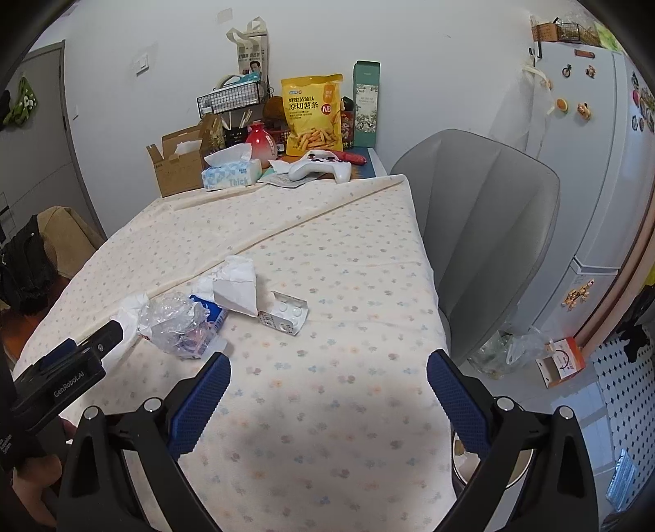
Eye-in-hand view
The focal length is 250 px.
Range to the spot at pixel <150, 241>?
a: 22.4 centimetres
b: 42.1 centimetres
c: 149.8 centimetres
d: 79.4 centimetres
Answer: b
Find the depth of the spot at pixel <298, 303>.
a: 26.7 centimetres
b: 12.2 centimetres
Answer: a
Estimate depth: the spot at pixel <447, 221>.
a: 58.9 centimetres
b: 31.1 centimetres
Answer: a
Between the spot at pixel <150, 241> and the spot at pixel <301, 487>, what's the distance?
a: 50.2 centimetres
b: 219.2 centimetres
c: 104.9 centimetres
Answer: a
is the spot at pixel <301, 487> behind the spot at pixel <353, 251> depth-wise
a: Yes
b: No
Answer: b
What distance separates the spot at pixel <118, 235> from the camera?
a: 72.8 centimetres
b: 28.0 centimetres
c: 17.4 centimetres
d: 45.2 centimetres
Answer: d
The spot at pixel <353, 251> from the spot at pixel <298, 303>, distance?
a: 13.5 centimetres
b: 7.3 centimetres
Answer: a
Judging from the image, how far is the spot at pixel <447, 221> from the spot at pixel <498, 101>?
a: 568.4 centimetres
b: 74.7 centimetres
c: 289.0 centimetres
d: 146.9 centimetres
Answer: b
